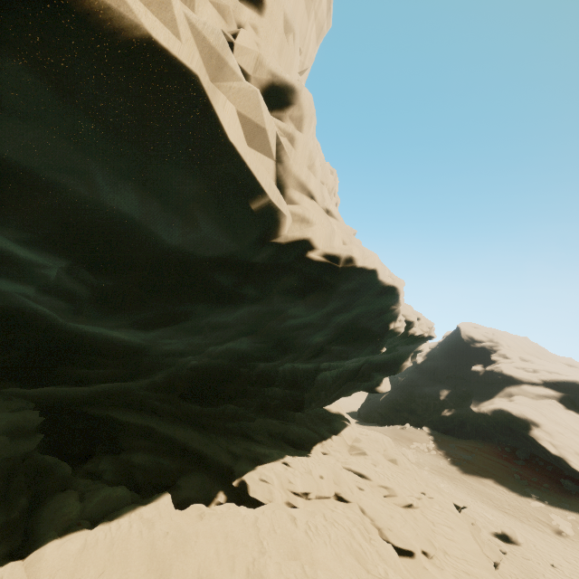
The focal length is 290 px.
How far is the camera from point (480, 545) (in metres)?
14.4

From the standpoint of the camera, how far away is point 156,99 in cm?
279

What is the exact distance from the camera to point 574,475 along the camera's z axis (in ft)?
95.6

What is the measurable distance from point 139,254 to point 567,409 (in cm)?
5028

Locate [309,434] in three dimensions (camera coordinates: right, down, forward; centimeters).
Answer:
(128, 915, 1825)

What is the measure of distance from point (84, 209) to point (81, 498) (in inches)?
273

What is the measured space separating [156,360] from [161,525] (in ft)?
15.9

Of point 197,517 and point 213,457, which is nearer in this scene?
point 197,517

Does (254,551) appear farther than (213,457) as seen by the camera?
No

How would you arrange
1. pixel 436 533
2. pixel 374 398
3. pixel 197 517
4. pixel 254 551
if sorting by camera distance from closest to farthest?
1. pixel 254 551
2. pixel 197 517
3. pixel 436 533
4. pixel 374 398

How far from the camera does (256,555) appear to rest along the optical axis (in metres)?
5.74

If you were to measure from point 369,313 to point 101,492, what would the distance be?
8.77 metres

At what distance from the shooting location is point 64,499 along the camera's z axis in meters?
6.45

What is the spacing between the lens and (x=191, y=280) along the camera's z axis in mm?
5676

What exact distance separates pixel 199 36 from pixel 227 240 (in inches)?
114

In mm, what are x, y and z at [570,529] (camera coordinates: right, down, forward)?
(22742, 19446, 23438)

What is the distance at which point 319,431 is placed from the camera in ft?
62.8

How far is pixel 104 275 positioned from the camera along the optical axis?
482cm

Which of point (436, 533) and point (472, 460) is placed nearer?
point (436, 533)

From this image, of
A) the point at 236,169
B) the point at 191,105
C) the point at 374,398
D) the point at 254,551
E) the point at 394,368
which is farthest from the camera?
the point at 374,398

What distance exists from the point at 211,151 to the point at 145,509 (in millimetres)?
7569

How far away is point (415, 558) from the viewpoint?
9375 mm

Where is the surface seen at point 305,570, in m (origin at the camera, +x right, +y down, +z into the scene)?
(0.30, 5.33, 5.49)
